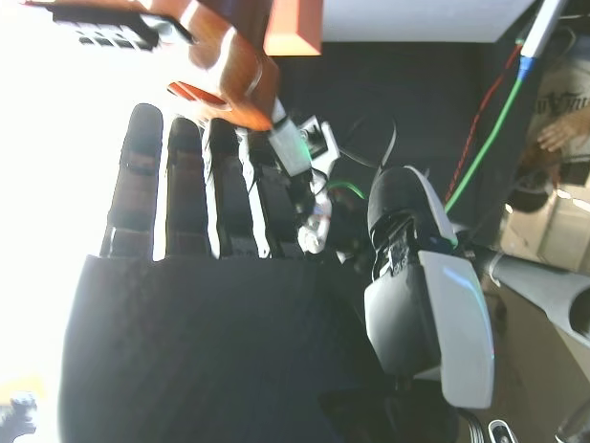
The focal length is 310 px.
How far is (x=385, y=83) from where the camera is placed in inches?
26.59

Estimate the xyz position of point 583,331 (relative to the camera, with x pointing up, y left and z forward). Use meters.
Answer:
(-0.133, -0.350, 0.345)

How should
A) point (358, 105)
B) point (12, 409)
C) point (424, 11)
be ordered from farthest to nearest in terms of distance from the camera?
1. point (358, 105)
2. point (424, 11)
3. point (12, 409)

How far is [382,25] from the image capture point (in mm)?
545

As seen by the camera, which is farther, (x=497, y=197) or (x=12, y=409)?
(x=497, y=197)

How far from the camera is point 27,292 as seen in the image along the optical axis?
0.968ft

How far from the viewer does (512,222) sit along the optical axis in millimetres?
2730

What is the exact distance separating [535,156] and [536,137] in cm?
6.3

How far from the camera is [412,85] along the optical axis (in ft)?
2.229

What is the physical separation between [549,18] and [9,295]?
2.044 feet

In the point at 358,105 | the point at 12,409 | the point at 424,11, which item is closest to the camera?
the point at 12,409

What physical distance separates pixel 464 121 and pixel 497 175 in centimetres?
20.0

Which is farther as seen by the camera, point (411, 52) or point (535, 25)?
point (411, 52)

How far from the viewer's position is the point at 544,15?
0.313 meters

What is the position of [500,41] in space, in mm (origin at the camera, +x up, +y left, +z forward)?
(365, -417, 602)

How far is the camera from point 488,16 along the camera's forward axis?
0.484m

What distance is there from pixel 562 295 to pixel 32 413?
602mm

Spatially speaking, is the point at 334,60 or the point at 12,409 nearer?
the point at 12,409

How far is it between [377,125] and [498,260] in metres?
0.404

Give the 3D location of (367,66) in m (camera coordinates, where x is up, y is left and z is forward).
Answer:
(0.334, -0.157, 0.655)

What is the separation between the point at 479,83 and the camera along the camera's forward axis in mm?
679

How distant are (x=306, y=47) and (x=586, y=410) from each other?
485mm

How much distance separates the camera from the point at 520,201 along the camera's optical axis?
1.028 metres
